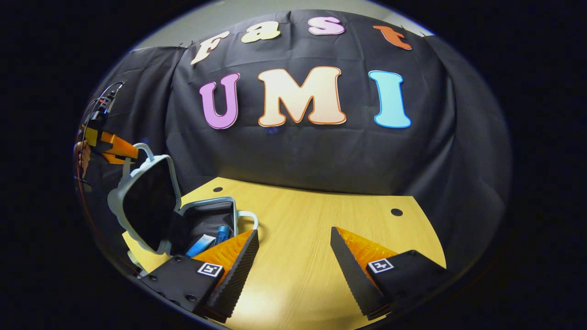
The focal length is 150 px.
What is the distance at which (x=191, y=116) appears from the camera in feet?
2.445

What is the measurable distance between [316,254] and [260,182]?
51.8 centimetres

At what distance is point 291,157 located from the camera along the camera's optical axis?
0.669 metres

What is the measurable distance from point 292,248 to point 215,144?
0.726 m

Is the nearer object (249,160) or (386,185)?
(386,185)

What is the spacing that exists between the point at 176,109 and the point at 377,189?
142.6 cm

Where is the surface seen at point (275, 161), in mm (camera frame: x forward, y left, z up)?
(698, 84, 47)

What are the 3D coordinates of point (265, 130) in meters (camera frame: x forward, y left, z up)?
(0.653, 0.130, 0.206)

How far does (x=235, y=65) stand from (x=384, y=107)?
0.798 m

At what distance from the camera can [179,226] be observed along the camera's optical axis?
350 millimetres

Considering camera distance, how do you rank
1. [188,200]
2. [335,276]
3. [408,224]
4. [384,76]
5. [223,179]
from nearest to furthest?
[335,276] < [408,224] < [384,76] < [188,200] < [223,179]

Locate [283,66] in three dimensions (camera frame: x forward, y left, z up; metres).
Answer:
(0.543, 0.048, 0.560)

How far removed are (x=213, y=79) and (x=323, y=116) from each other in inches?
27.68

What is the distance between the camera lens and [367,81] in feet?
1.579

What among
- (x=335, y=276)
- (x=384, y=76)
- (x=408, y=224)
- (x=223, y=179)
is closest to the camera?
(x=335, y=276)

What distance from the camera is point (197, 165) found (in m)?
0.869

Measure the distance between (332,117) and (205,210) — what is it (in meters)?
0.661

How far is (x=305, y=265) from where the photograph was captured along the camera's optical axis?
316mm

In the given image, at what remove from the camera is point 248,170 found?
762 mm

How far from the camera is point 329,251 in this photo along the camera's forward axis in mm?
360

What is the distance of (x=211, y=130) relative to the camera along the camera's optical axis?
73.5 cm

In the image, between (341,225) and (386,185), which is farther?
(386,185)

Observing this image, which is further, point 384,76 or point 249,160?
point 249,160
